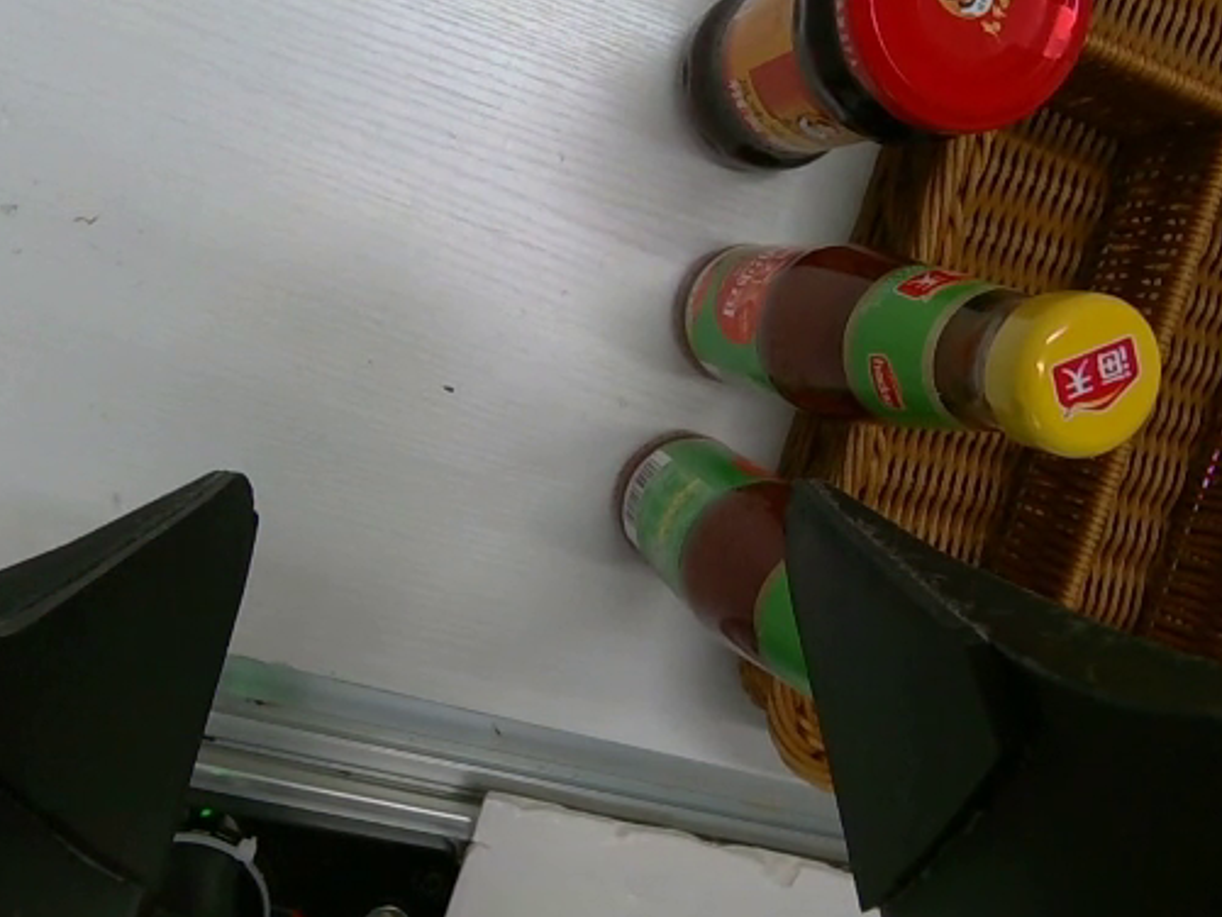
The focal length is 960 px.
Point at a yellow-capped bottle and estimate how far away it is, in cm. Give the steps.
Position in the image: (850, 332)
Endpoints: (903, 422), (933, 269)
Size in pixels = √((933 - 903)² + (422 - 269)²) = 156 px
Actual size ≈ 3.8 cm
Distance = focal length · actual size / size in pixels = 960 · 3.8 / 156 = 23.4 cm
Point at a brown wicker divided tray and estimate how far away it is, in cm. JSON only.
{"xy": [1176, 186], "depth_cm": 35.7}
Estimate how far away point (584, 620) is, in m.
0.377
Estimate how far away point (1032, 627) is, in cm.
8.6
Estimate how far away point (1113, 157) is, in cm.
38.5
